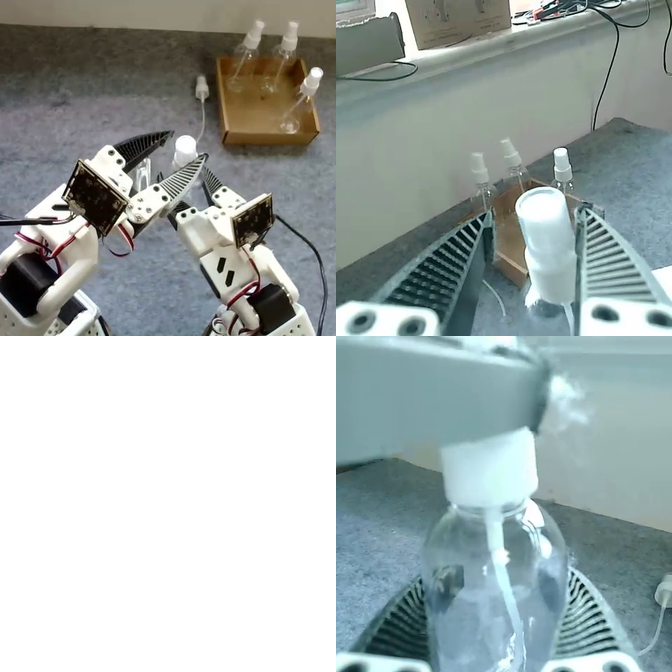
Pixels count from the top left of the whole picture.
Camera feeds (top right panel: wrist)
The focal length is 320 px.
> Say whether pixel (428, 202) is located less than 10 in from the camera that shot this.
no
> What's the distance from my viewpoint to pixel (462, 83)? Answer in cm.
Close to 52.3 cm.
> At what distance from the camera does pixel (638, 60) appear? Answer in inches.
Estimated at 29.3 in.
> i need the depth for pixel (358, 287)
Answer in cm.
The depth is 46.7 cm.
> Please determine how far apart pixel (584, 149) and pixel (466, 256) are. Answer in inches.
I'd say 23.5 in.
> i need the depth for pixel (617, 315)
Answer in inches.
About 3.0 in.
